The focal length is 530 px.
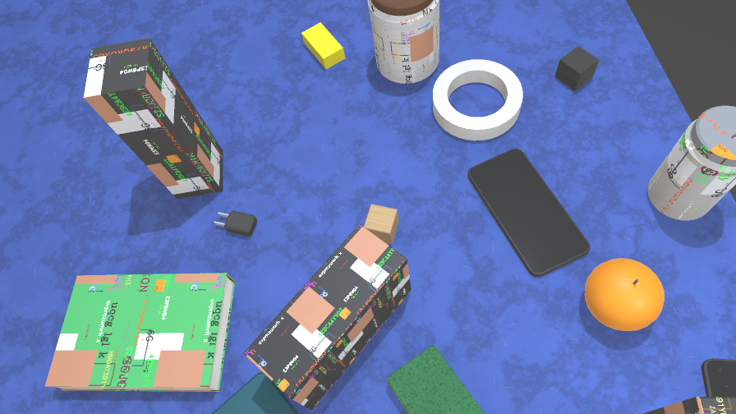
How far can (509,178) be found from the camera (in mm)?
631

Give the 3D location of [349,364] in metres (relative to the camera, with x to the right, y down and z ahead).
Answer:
(-0.020, 0.166, 0.557)

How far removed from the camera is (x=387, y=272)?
0.500 meters

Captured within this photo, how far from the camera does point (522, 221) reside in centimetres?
60.4

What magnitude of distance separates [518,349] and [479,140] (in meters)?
0.263

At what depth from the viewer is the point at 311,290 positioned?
501mm

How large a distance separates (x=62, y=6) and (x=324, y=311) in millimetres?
755

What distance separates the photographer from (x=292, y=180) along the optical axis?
2.215ft

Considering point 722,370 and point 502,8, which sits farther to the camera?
point 502,8

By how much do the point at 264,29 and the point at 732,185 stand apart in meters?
0.643

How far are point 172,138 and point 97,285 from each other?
0.195 m

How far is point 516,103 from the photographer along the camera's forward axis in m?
0.661

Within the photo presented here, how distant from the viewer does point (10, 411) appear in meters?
0.580

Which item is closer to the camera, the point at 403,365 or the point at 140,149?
the point at 403,365

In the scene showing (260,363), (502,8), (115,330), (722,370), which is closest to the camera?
(260,363)

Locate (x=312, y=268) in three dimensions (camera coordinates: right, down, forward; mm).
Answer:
(-65, 72, 616)

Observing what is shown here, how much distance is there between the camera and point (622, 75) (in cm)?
69.1

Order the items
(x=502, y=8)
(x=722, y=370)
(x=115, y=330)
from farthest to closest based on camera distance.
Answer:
(x=502, y=8), (x=115, y=330), (x=722, y=370)

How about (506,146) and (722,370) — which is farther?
(506,146)

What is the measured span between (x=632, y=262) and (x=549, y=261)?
0.086 meters

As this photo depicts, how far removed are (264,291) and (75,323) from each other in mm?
210

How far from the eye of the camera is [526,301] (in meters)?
0.570

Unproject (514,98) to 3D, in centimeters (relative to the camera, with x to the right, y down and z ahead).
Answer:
(18.5, -13.7, 66.5)
